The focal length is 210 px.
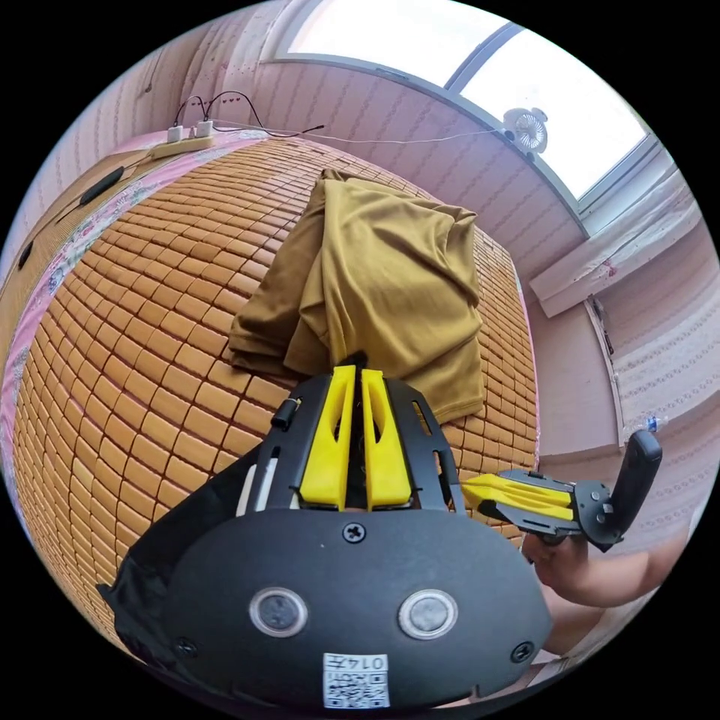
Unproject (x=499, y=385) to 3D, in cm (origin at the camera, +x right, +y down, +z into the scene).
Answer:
(21.1, 2.8, 28.5)

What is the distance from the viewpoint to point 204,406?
0.146m

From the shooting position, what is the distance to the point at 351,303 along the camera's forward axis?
157mm

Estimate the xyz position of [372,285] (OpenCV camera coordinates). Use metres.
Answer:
(0.008, -0.066, 0.163)

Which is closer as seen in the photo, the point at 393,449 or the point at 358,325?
the point at 393,449

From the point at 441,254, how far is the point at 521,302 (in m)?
0.424

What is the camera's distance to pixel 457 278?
0.642ft

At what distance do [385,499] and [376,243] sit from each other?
0.201 m

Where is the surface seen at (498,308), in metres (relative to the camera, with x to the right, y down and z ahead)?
(0.273, -0.119, 0.365)

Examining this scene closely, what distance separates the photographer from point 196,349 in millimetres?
158

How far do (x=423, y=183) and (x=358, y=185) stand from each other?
40.29 inches

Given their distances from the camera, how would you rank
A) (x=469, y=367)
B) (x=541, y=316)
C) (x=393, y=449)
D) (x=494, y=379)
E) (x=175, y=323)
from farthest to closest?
(x=541, y=316) → (x=494, y=379) → (x=469, y=367) → (x=175, y=323) → (x=393, y=449)

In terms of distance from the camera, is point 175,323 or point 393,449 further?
point 175,323

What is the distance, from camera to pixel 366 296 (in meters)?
0.159

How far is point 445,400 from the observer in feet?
0.676

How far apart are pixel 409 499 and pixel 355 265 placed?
16.5 cm

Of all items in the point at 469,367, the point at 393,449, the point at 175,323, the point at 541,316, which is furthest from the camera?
the point at 541,316

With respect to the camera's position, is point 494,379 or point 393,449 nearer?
point 393,449

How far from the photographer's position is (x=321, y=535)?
4.5 centimetres

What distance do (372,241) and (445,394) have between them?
0.165 m

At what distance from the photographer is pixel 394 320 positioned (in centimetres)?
17.1

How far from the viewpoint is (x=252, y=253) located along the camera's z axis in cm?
20.8

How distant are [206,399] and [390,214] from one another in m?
0.257
